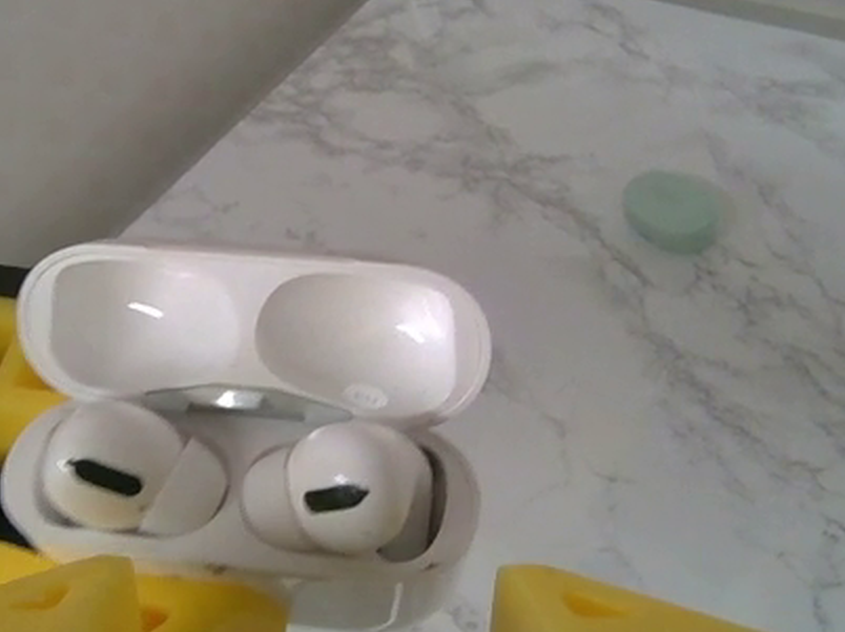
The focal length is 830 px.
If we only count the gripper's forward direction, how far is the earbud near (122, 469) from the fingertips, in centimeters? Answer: 1.0 cm.
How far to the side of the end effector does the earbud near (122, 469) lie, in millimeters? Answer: 23 mm to the left.
